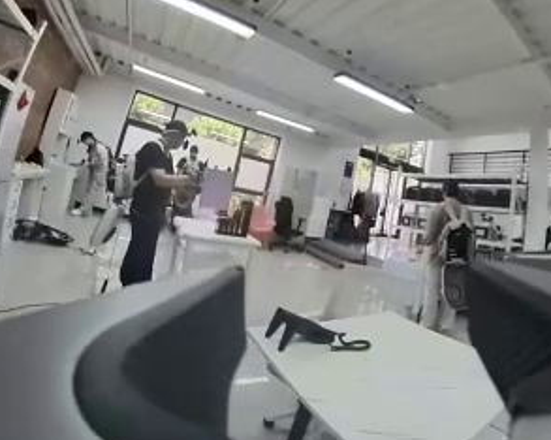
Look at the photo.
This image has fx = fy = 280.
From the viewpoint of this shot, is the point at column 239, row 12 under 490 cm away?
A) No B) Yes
B
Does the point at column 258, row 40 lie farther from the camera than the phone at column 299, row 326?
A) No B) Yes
B
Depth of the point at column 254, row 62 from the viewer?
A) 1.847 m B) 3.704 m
B
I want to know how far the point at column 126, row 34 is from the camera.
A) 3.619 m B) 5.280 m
A
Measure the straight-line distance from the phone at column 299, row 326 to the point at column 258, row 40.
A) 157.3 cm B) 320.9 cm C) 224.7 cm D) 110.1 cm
B
